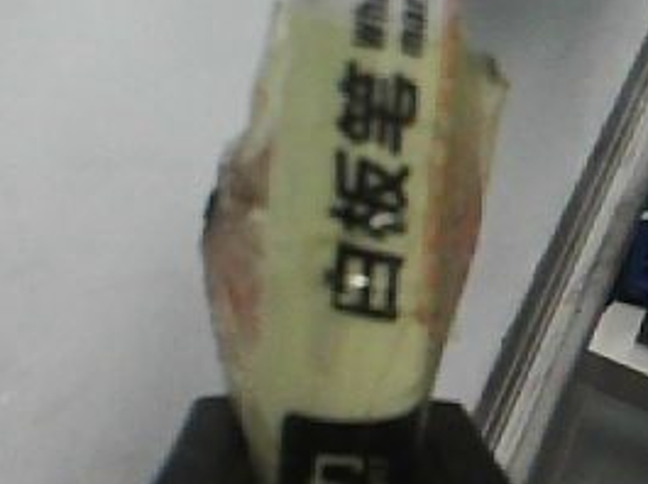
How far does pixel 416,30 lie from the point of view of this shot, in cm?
9.3 centimetres
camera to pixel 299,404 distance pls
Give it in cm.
9.7 centimetres
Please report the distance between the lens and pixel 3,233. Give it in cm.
20.3 centimetres
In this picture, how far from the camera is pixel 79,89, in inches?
8.5 inches
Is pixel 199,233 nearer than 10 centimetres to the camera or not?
no
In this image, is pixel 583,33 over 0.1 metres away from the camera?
yes
